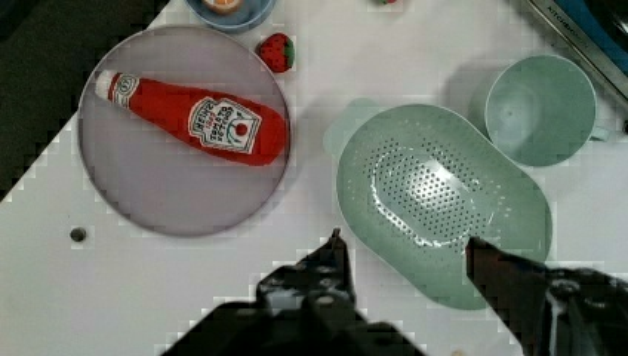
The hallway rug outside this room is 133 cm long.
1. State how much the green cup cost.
Can't tell from the photo.
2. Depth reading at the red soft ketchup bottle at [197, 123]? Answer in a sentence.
That's 0.515 m.
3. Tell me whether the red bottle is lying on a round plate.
Yes, the red bottle is lying on a round plate.
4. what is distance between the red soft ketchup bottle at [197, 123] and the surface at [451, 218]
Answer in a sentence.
I'd say 0.316 m.
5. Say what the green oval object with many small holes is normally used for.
Draining or rinsing food.
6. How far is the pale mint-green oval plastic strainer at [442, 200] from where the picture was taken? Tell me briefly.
0.548 m, roughly.
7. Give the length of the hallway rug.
The hallway rug is 133 cm long.
